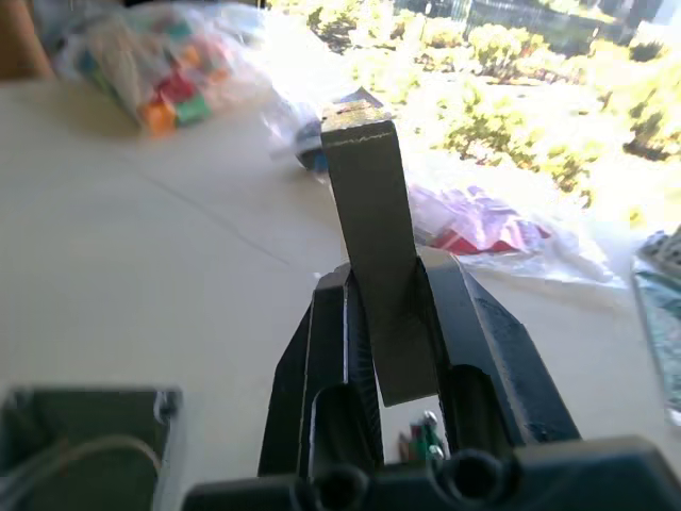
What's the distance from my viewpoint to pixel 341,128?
The camera is 8.5 cm from pixel 341,128.
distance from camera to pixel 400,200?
Looks like 8.7 cm.
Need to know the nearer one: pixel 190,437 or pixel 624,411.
That would be pixel 190,437.
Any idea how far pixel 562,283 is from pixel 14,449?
Close to 40.7 cm.
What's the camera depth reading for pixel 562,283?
Somewhere near 38.3 cm.
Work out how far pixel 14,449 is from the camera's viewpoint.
18.2 cm or so.
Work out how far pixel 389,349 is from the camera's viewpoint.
9.5 cm, roughly.
